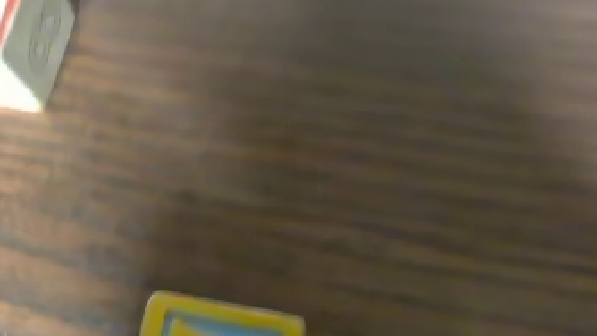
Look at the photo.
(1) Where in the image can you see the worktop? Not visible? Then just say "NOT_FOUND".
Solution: (529,106)
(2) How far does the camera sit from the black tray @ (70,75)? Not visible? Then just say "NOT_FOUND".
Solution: NOT_FOUND
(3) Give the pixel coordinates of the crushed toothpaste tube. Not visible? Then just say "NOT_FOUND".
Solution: NOT_FOUND
